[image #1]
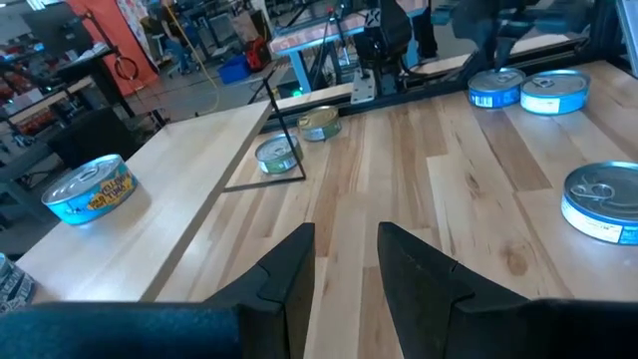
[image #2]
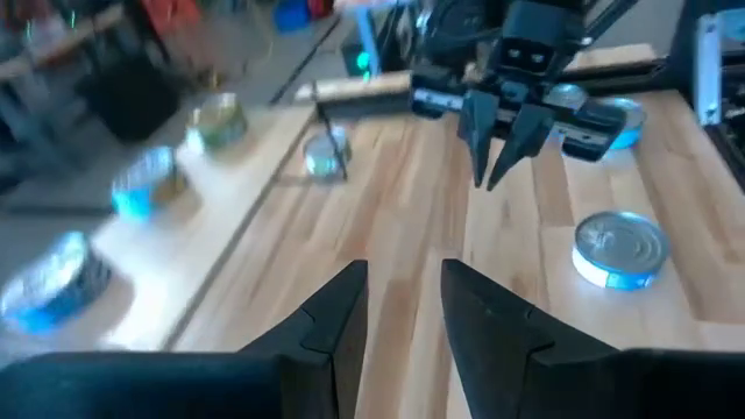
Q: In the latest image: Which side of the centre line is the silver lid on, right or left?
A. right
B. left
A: B
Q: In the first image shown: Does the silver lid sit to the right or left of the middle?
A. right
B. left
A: B
